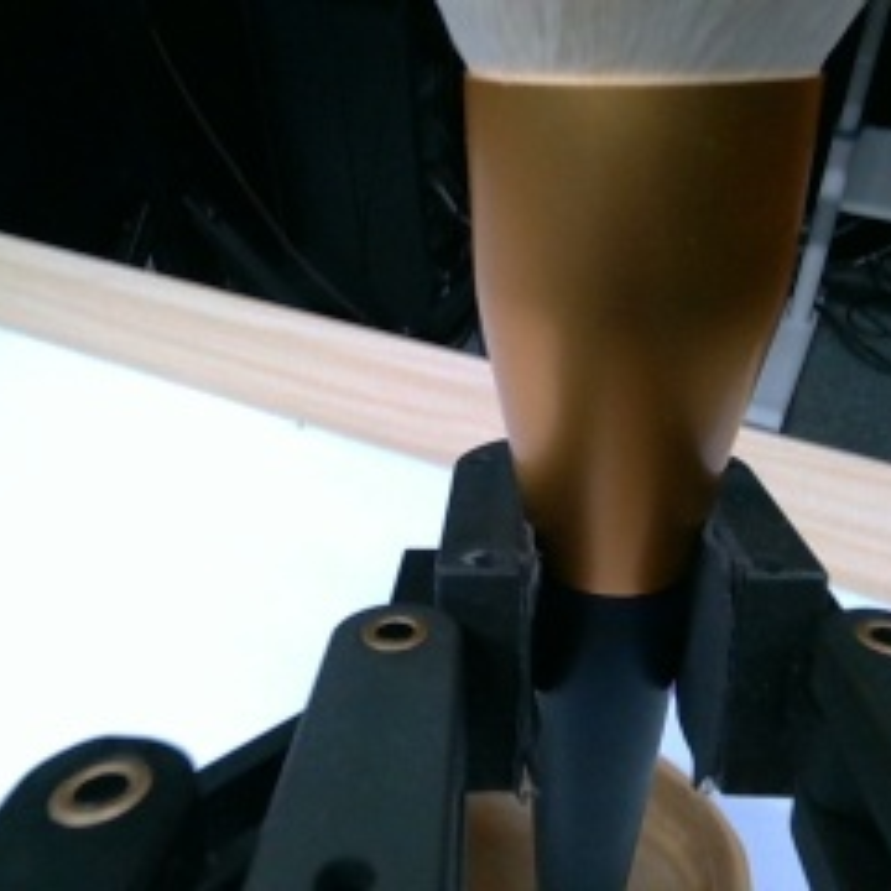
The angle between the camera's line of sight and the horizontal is 42°.
